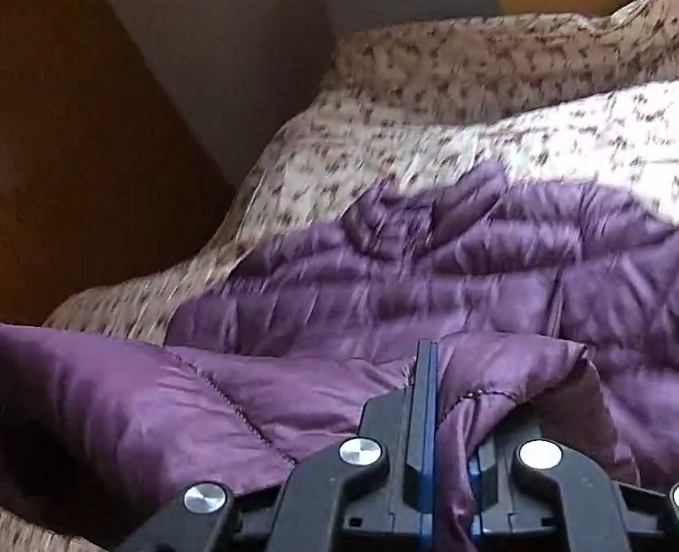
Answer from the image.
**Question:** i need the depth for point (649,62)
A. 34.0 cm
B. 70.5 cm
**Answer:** B.

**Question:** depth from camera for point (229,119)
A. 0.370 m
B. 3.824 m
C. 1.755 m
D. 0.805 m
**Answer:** C.

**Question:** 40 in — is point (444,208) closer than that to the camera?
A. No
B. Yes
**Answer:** B.

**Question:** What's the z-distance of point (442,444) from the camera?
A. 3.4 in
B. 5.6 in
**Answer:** A.

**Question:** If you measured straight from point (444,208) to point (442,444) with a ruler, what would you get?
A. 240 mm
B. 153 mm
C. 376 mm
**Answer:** C.

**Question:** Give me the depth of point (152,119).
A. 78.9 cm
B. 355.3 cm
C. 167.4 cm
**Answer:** C.

